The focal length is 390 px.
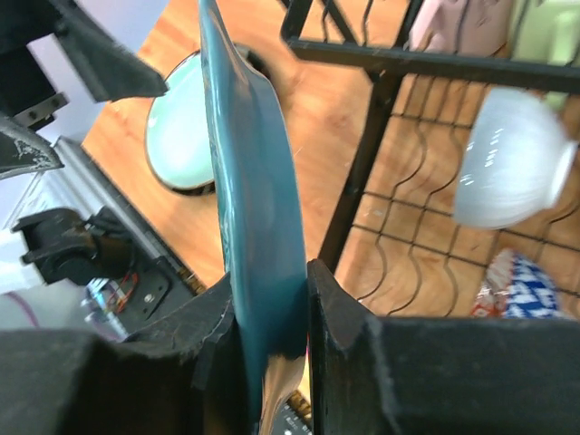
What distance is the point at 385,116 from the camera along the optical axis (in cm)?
40.1

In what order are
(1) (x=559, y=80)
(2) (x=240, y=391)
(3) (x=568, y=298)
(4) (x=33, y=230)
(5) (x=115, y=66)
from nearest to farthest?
1. (2) (x=240, y=391)
2. (1) (x=559, y=80)
3. (5) (x=115, y=66)
4. (3) (x=568, y=298)
5. (4) (x=33, y=230)

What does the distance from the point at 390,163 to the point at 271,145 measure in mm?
341

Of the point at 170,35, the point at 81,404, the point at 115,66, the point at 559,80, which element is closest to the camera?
the point at 81,404

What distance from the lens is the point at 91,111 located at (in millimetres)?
726

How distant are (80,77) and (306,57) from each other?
173mm

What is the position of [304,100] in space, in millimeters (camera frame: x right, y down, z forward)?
(19, -151, 499)

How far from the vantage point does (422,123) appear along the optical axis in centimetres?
42.4

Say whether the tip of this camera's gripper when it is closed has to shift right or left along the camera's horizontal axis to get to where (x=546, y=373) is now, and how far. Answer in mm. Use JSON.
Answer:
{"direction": "right", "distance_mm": 23}

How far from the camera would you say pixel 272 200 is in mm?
109

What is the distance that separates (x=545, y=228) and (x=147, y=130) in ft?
1.713

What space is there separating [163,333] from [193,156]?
0.498 m

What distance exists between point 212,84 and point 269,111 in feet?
0.085

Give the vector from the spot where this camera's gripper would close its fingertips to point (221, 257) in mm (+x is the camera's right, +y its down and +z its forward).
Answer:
(-88, 36, 368)

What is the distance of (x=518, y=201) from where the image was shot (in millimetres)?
279

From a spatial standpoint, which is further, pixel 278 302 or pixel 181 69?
pixel 181 69

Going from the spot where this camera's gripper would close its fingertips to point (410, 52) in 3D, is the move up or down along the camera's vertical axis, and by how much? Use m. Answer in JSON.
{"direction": "up", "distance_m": 0.096}

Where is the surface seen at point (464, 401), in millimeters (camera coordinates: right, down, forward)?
(13, 14, 29)

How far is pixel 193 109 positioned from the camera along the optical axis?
22.29 inches

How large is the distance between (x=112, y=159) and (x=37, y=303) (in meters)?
0.280

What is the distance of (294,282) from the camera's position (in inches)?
4.44

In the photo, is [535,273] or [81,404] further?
[535,273]

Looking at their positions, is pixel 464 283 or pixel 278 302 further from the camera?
pixel 464 283

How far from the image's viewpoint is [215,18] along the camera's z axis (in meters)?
0.103

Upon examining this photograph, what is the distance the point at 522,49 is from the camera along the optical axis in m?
0.322

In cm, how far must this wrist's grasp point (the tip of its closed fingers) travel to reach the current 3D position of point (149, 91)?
17.9

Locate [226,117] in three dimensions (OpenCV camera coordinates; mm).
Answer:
(-15, -24, 94)
